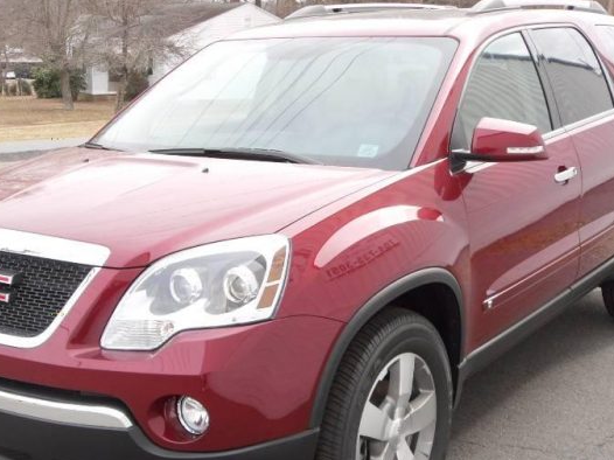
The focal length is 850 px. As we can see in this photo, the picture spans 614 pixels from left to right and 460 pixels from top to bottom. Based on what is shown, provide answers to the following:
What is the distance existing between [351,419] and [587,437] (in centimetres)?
171

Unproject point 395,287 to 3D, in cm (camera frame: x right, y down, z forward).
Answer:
(28, 19, 273)

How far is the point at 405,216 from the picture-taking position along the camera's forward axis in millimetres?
2889

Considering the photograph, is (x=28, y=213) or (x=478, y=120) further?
(x=478, y=120)

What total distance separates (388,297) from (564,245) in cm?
160

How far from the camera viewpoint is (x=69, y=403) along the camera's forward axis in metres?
2.33

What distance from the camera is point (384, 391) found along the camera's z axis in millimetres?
2833

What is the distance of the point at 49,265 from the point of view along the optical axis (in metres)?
2.46

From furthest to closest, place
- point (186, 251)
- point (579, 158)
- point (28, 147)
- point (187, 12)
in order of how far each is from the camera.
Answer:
point (187, 12)
point (28, 147)
point (579, 158)
point (186, 251)

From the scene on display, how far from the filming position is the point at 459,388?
129 inches

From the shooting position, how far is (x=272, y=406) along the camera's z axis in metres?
2.35

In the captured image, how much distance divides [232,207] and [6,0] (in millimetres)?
44655

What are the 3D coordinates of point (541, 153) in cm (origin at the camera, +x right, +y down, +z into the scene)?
(88, -29, 326)

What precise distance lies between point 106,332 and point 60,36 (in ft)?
120

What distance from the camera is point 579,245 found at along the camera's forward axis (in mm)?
4153

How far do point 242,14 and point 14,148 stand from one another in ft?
116

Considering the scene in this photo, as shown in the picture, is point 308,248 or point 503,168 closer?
point 308,248

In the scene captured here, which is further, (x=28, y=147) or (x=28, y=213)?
(x=28, y=147)

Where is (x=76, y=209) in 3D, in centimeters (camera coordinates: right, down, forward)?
(-74, -7, 272)

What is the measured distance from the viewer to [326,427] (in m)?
2.52

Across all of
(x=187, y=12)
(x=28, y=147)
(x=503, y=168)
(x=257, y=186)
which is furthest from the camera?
(x=187, y=12)

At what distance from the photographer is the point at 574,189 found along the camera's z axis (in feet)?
13.2

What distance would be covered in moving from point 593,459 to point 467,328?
0.90 metres
